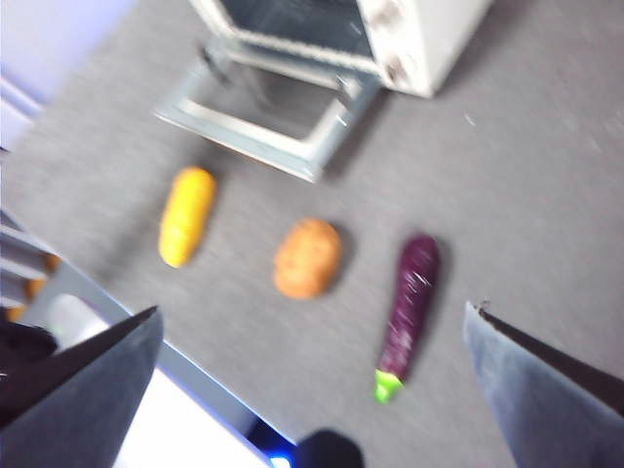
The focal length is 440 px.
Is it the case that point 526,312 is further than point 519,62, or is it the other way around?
point 519,62

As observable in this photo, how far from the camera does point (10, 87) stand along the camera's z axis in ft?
4.22

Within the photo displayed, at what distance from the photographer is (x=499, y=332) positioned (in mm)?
96

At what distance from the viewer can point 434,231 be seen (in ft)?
1.57

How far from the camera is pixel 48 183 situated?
71.7 cm

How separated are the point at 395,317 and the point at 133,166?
471mm

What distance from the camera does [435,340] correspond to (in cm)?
43.7

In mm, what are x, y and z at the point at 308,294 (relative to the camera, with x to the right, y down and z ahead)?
(-12, 66, 466)

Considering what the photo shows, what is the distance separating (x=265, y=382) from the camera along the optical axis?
47.6 cm

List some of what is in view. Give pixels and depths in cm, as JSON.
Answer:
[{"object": "eggplant", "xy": [409, 301], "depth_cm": 42.1}]

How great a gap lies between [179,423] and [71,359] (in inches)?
0.98

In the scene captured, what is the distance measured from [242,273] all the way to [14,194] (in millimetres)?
473

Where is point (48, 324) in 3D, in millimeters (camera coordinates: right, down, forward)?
(-372, 125, 604)

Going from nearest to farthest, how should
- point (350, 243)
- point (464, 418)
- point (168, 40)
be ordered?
point (464, 418), point (350, 243), point (168, 40)

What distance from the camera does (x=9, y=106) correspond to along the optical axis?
4.307ft

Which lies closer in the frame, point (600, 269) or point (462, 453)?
point (462, 453)

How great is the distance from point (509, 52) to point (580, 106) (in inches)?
4.46

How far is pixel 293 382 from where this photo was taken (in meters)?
0.47
